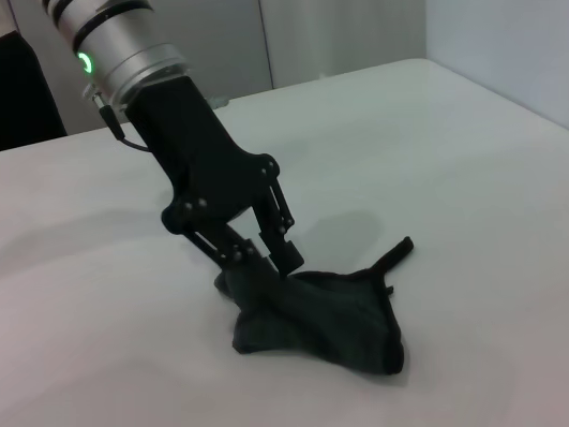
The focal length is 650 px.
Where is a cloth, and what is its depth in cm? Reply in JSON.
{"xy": [333, 317], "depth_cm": 40.7}
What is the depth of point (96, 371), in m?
0.416
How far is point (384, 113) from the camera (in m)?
0.733
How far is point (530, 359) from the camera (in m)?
0.395
